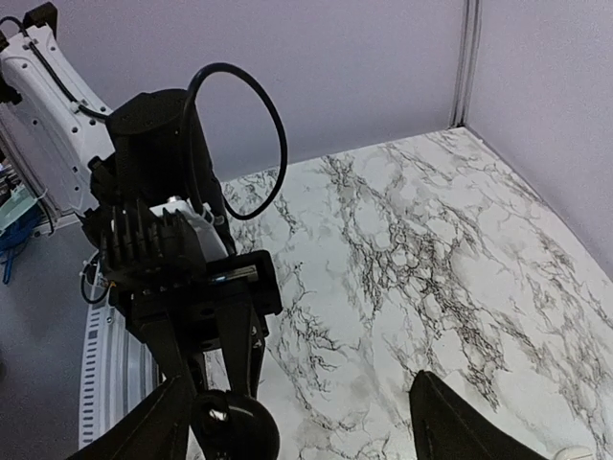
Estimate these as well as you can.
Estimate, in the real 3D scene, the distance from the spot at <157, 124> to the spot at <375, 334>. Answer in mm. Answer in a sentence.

They're about 346 mm apart.

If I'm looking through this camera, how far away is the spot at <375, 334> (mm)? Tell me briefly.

Maybe 397 mm.

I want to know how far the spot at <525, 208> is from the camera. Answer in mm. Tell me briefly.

Roughly 508 mm.

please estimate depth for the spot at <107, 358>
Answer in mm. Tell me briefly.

Depth: 404 mm.

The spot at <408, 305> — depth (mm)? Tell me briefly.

Roughly 419 mm.

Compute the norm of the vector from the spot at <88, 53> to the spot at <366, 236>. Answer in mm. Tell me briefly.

Close to 588 mm.

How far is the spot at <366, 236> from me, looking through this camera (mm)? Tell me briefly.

Looks like 509 mm.

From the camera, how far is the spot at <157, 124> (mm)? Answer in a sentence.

It's 179 mm away.

